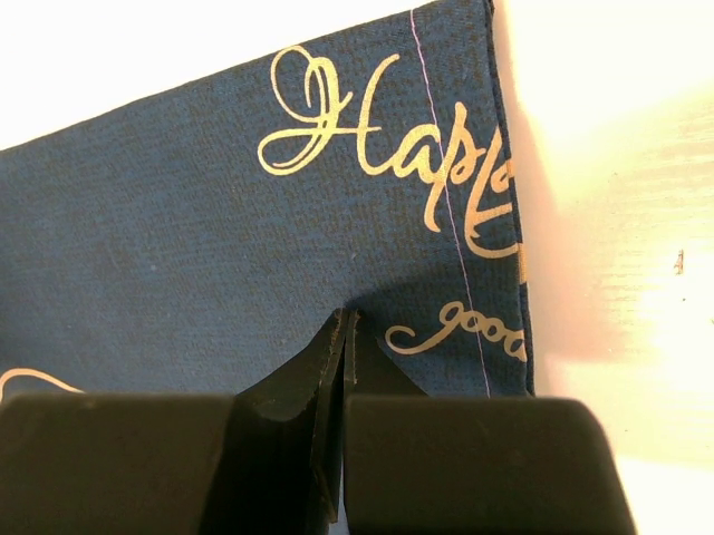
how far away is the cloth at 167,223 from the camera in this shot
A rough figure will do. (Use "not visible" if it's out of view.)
Approximately 17 cm.
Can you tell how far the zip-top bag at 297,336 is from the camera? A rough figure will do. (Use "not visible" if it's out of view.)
not visible
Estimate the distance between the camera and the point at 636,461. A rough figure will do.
Approximately 13 cm.
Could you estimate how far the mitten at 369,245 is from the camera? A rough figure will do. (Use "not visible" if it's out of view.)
not visible
